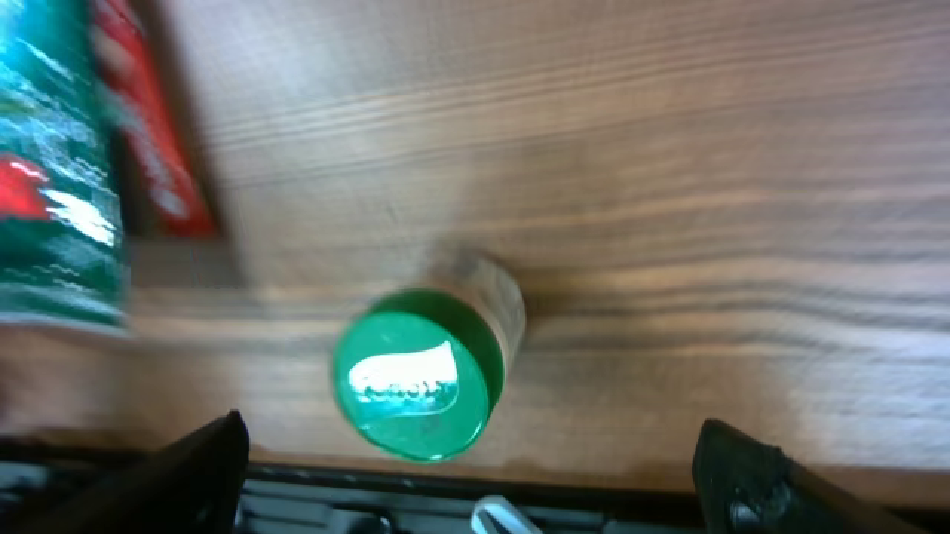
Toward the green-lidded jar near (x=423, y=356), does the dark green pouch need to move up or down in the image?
down
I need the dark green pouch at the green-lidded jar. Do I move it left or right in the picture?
right
